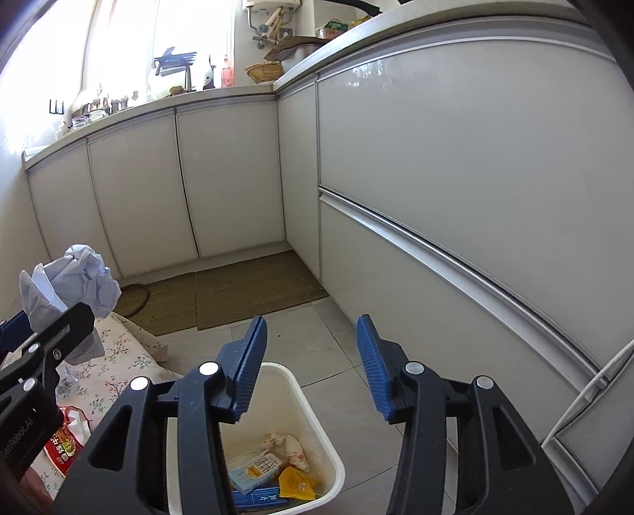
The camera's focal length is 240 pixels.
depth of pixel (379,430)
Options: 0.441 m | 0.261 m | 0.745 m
0.441 m
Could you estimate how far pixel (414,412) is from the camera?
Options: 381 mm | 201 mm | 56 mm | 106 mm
56 mm
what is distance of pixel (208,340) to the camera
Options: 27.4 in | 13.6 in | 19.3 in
27.4 in
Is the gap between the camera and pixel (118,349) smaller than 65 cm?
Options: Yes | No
Yes
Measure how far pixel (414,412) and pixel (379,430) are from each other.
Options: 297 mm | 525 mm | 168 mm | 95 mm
525 mm
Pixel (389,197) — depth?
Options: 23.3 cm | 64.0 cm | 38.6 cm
38.6 cm
